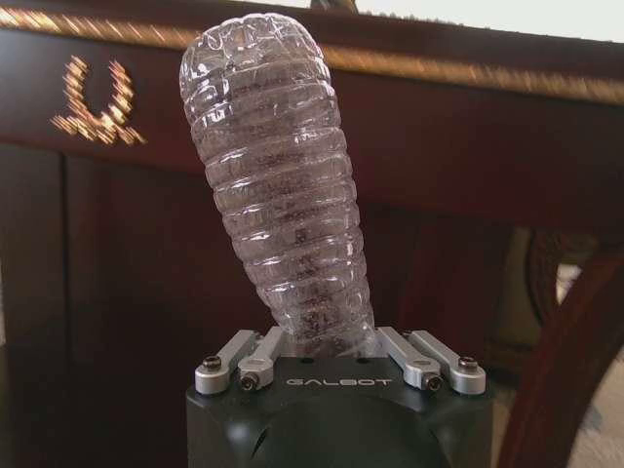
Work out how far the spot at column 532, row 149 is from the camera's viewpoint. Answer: 33.0 cm.
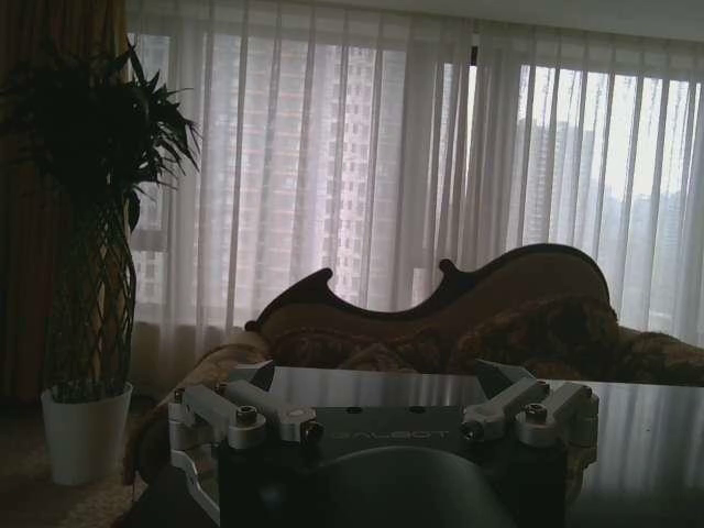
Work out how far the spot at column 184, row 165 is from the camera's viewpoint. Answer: 246.0 cm.
